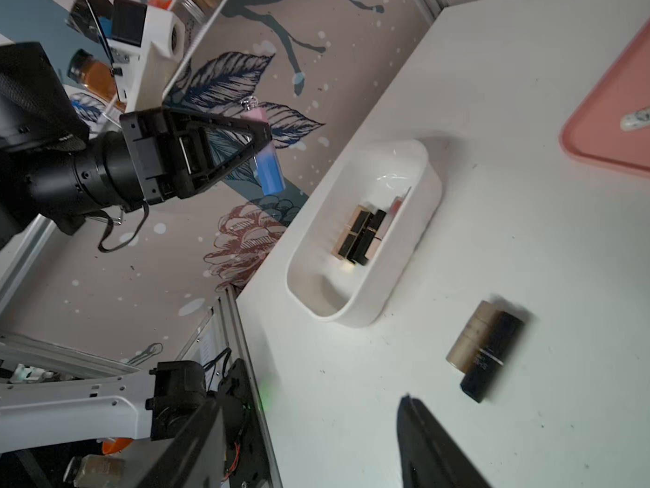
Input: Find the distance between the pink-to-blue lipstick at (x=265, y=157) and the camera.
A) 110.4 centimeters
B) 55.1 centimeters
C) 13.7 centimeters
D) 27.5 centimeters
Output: D
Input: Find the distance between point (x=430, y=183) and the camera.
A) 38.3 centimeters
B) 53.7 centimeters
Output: A
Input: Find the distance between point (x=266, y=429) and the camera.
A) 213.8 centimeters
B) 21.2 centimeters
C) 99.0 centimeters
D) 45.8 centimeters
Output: D
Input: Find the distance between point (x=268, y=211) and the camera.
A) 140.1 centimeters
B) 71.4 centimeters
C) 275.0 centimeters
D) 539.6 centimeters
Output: B
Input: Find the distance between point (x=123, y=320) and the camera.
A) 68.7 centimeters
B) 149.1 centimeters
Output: A
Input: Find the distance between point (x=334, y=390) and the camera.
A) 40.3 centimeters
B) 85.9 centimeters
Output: A
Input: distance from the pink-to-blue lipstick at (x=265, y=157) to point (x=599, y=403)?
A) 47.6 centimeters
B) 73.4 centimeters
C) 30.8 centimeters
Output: C
